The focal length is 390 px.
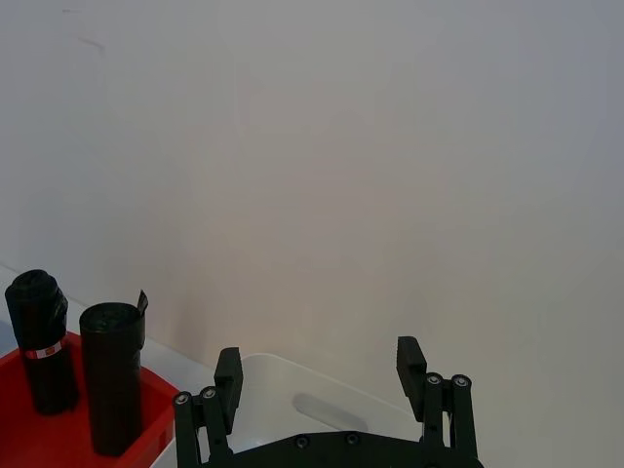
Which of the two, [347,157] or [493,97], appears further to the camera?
[347,157]

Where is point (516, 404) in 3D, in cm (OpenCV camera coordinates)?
(19.2, 15.8, 35.3)

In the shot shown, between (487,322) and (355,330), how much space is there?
124mm

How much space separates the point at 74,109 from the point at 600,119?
482 millimetres

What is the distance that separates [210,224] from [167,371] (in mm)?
212

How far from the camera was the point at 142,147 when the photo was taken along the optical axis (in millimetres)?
401

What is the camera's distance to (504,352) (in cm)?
33.8

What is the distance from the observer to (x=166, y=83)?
0.362 m

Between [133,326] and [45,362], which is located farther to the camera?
[45,362]

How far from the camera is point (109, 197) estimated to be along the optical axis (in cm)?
44.7

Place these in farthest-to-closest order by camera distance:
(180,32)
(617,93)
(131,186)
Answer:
(131,186), (180,32), (617,93)

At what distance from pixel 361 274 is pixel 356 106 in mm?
151

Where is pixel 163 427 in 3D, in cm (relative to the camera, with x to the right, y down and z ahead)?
(-13.2, 17.4, 34.3)

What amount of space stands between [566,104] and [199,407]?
28.3 cm

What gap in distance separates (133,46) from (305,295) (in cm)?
29.4

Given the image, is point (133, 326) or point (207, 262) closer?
point (133, 326)

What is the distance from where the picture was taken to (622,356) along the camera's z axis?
0.988 ft

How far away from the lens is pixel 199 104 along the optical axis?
0.358 m

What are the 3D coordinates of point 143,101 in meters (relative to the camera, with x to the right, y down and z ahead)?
(-0.165, -0.132, 0.379)

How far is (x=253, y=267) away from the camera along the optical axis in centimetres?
40.7

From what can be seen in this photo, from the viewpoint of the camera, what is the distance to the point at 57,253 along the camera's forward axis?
525 millimetres

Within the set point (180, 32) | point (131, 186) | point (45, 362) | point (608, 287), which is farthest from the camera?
point (131, 186)

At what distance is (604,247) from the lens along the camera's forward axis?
0.906 ft
